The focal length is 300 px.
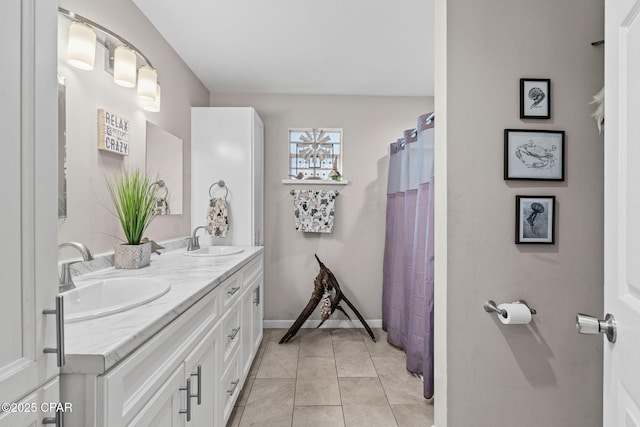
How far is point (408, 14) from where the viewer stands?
1927 millimetres

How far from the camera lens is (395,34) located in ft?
7.02

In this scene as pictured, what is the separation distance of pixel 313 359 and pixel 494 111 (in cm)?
217

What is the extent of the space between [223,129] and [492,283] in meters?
2.38

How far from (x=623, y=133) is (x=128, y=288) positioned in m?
1.65

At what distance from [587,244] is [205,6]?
2398 mm

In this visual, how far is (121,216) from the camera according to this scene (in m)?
1.58

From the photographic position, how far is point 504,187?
1326mm

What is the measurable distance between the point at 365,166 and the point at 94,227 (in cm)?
237

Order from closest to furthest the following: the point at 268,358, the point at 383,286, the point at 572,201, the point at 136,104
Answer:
the point at 572,201 → the point at 136,104 → the point at 268,358 → the point at 383,286

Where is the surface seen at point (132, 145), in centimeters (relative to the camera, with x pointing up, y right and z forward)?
(42, -115, 185)

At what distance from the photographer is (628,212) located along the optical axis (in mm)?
616

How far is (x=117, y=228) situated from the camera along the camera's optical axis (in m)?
1.70

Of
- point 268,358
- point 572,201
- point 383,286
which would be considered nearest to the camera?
point 572,201

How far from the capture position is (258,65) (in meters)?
2.59

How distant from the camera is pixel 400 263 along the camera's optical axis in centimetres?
264

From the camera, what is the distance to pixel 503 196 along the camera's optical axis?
133cm

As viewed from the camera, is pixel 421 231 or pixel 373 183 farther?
pixel 373 183

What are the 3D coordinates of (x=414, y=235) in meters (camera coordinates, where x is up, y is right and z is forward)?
(-0.17, 0.72, 2.31)

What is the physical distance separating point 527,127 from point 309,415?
1910 mm

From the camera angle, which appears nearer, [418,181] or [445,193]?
[445,193]

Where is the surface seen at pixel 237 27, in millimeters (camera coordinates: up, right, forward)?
(1264, -560, 2053)

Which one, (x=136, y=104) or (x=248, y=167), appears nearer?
(x=136, y=104)
